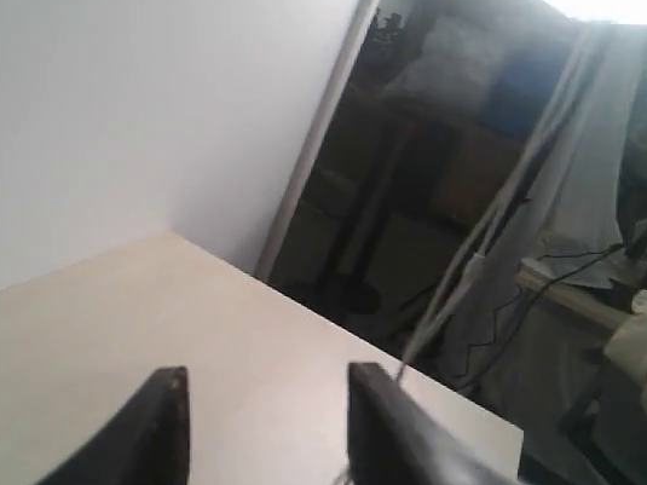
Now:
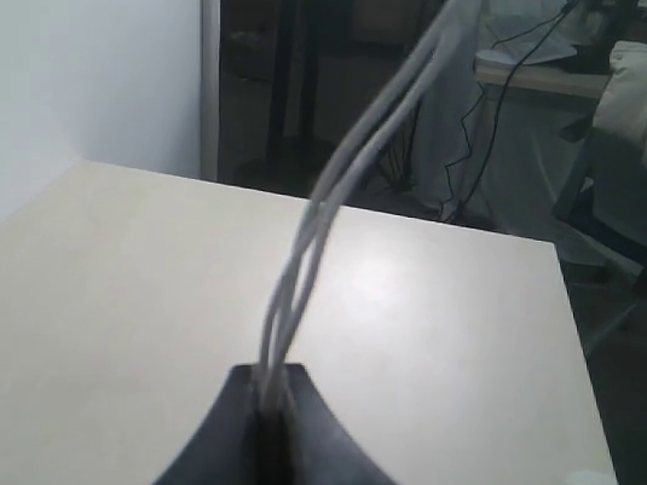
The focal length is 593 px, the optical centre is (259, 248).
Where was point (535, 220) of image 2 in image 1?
[544, 428]
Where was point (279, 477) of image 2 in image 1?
on the gripper
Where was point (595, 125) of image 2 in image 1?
[607, 354]
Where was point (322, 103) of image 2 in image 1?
[381, 254]
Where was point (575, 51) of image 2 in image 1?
[610, 285]
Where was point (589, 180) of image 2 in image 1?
[596, 404]
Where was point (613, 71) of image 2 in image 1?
[632, 313]
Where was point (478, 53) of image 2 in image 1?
[524, 259]
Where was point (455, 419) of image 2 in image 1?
out of view
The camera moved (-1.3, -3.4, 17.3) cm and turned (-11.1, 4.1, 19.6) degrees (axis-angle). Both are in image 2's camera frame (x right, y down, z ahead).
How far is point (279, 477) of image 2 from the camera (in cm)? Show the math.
In image 1: it moves with the camera, so can't triangulate
Depth by eye ~ 9.7 cm
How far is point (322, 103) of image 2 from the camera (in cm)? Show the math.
In image 1: (381, 254)
Lens distortion: small
Without the rotation = (381, 254) rotated by (11.1, -4.1, -19.6) degrees = (316, 106)
Disparity in x = 316 - 322 = -6 px, too small to triangulate
Depth by eye ~ 305.4 cm
